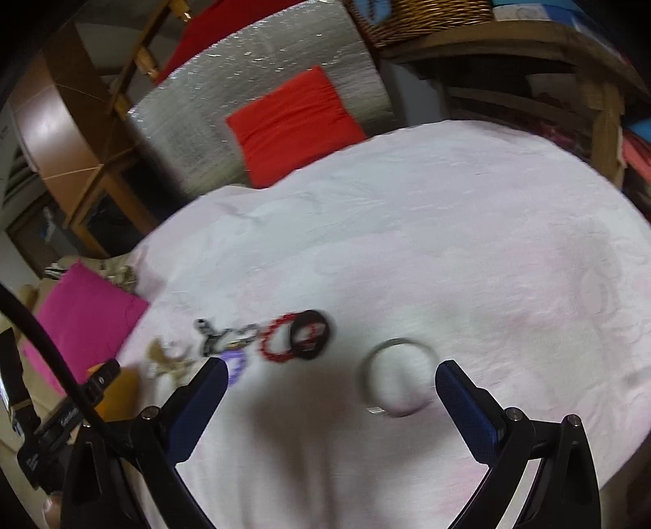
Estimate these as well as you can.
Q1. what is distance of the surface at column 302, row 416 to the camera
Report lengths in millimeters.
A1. 185

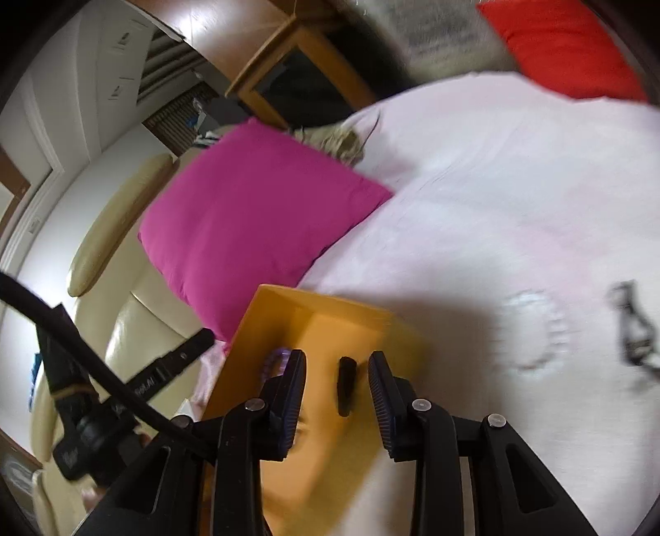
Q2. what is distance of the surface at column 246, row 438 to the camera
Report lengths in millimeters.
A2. 63

